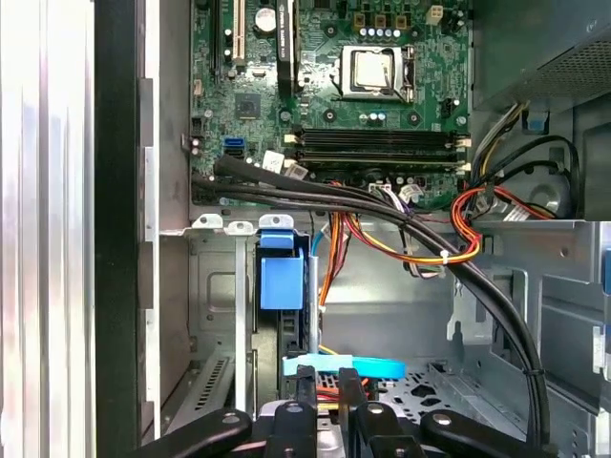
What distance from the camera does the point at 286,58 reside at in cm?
26.3

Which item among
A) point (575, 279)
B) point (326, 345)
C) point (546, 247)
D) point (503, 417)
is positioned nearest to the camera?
point (575, 279)

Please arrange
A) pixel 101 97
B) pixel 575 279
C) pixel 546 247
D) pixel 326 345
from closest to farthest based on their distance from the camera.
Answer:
pixel 101 97
pixel 575 279
pixel 546 247
pixel 326 345

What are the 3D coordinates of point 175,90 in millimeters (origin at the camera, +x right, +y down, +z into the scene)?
(-98, -108, 281)

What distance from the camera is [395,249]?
355 millimetres

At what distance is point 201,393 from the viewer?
0.258m

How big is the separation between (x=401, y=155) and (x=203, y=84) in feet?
0.597

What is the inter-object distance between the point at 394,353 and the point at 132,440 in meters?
0.246

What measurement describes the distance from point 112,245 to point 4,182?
24.5 centimetres

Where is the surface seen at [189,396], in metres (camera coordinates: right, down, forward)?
(-0.079, 0.110, 0.254)

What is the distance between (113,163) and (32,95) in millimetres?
242

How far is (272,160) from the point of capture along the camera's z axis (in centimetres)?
26.3

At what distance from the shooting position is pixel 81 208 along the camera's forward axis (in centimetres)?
33.6

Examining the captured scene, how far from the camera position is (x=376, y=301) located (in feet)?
1.160

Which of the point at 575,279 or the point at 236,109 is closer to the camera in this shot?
the point at 575,279

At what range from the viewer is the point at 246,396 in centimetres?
19.5

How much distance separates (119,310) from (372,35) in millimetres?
302

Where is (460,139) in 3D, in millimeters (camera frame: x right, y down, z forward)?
(133, -81, 324)

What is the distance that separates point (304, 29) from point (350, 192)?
16.5 cm

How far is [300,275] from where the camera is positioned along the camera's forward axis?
19.1 centimetres

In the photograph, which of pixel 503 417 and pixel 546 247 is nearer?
pixel 546 247

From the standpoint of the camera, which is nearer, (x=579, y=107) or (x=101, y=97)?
(x=101, y=97)

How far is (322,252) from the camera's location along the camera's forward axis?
0.351 m
